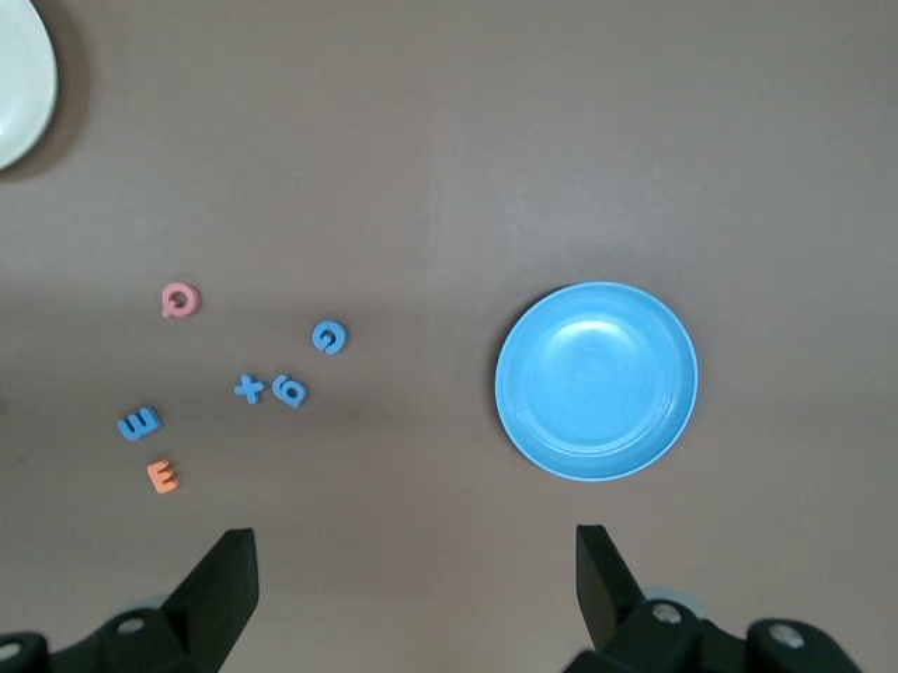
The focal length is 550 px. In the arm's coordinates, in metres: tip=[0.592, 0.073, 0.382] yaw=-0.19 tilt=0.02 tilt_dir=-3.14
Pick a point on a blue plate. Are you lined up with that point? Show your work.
Blue plate: pixel (597, 372)
Where the gripper would land: (444, 352)
Error right in the image: about 0.153 m
Error up in the image: about -0.022 m
Image right, in the arm's axes = (cos(yaw), sin(yaw)) = (cos(-0.19), sin(-0.19)) = (0.982, -0.189)
Image up, in the arm's axes = (-sin(yaw), cos(yaw)) = (0.189, 0.982)
Move = error right * image right + error up * image up = 0.153 * (0.982, -0.189) + (-0.022) * (0.189, 0.982) = (0.146, -0.051) m
Goal = tip + move = (0.592, 0.073) + (0.146, -0.051) = (0.738, 0.022) m
Distance to move = sqrt(0.146^2 + (-0.051)^2) = 0.155 m
Lined up (within 0.02 m)? 0.155 >= 0.02, so no
